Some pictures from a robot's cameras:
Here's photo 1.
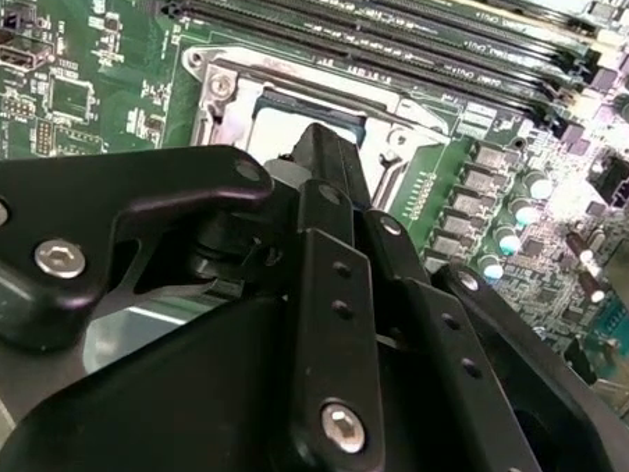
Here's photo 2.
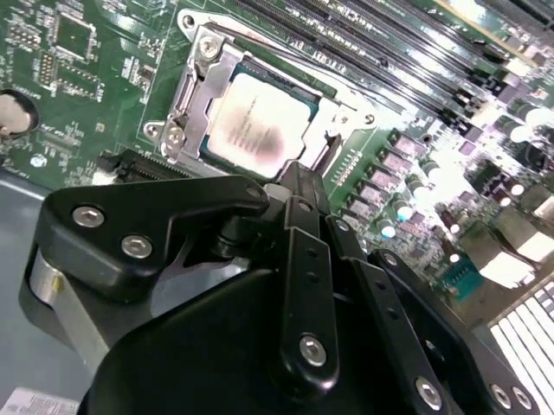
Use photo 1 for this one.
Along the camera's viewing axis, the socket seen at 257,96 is 19.8 cm out.
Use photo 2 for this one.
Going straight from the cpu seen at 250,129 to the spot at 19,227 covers 12.8 cm.
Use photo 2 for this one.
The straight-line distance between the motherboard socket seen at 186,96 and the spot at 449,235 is 16.7 cm.
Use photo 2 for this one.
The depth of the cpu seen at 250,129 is 16.6 cm.
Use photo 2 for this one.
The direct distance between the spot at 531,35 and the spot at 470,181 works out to 7.2 cm.
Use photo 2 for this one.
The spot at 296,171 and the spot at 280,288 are 7.6 cm apart.
